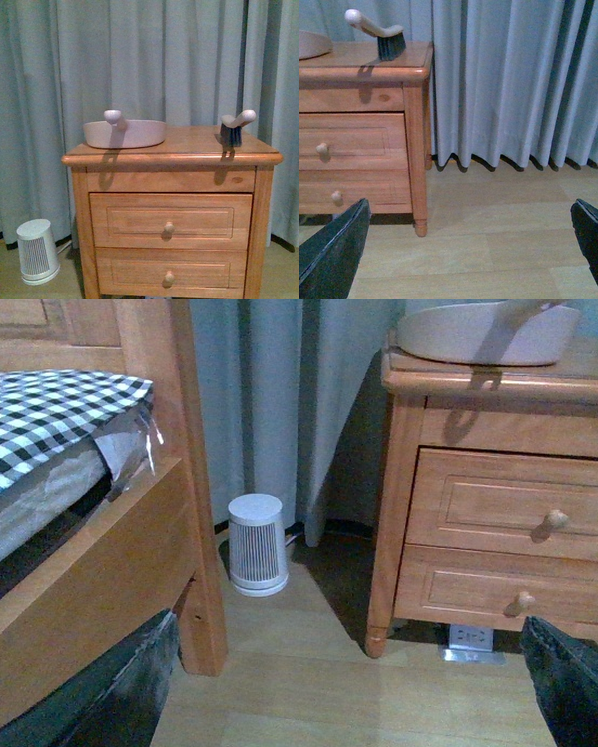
**Give the 3D distance separating the checked cover @ (30, 425) and the surface at (206, 607). Answer in inches.**
Straight line: 14.7 in.

**Give the 3D distance separating the power strip @ (470, 638) and the surface at (316, 437). Answer in inches.**
Straight line: 18.9 in.

**Give the 3D distance separating the surface at (406, 353) and the surface at (64, 442). Answer in inches.**
Straight line: 18.2 in.

**Give the 3D distance separating the surface at (552, 705) and the surface at (297, 457). Answer in inches.**
Straight line: 34.1 in.

**Give me the range from the camera to the checked cover @ (30, 425). Answer in inches.**
That's 12.8 in.

